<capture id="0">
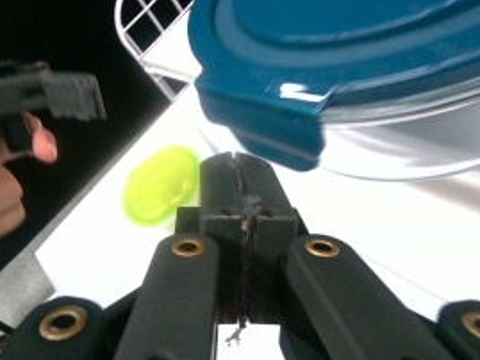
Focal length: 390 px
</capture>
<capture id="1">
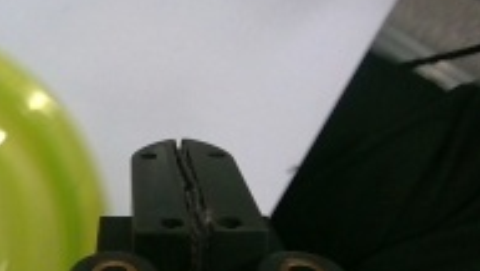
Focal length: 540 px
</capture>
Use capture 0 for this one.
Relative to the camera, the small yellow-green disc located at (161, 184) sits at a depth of 42.9 centimetres.
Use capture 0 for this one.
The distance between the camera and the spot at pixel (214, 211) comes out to 8.3 centimetres.
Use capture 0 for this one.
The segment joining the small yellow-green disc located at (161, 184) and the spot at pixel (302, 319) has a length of 37.0 centimetres.
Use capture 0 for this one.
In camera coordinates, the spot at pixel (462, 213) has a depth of 32.3 centimetres.
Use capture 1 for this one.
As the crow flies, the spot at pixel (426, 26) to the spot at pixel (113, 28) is 116.7 centimetres.
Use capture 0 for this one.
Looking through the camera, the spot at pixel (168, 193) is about 41.6 centimetres away.
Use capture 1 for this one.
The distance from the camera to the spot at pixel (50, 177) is 16.6 centimetres.
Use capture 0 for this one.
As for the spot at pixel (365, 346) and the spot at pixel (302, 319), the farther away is the spot at pixel (302, 319).
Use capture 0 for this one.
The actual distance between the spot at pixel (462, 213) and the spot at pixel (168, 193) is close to 26.7 centimetres.
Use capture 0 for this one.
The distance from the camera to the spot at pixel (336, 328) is 5.8 centimetres.
